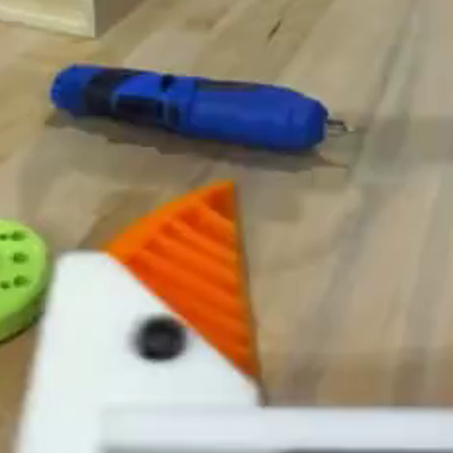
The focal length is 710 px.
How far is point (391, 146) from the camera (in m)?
0.526
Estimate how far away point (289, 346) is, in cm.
36.9
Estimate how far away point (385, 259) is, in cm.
42.4
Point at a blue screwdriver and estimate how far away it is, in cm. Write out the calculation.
Pixel: (187, 110)
Edges: (51, 84), (328, 126)
Apparent span = sqrt((328 - 51)**2 + (126 - 84)**2) = 280 px
Physical span ~ 20.8 cm
Depth = focal length * physical span / apparent span = 710 * 20.8 / 280 = 52.7 cm
